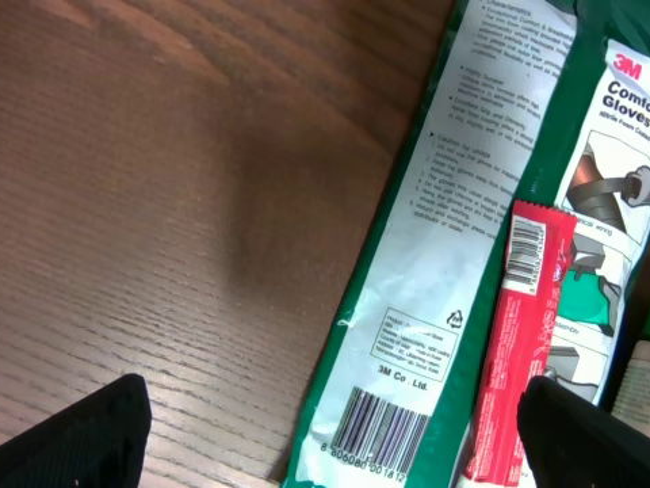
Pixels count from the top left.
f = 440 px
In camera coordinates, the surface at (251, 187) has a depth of 19.6 centimeters.
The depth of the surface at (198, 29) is 19.2 centimeters.
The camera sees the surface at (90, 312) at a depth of 18.8 centimeters.
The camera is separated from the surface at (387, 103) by 20.3 centimeters.
